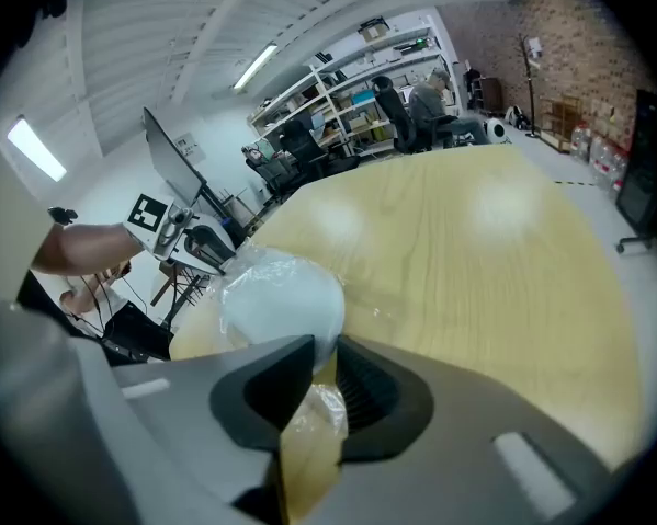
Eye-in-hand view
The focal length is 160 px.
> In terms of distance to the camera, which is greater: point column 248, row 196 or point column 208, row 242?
point column 248, row 196
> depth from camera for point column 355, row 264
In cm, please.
19.1
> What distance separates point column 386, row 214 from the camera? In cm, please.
22.9
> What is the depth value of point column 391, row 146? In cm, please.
238.6
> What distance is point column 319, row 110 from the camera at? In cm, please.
226.8
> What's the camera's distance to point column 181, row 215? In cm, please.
21.2
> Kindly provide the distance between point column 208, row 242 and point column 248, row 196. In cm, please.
336.2
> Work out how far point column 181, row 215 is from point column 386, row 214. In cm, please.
32.9
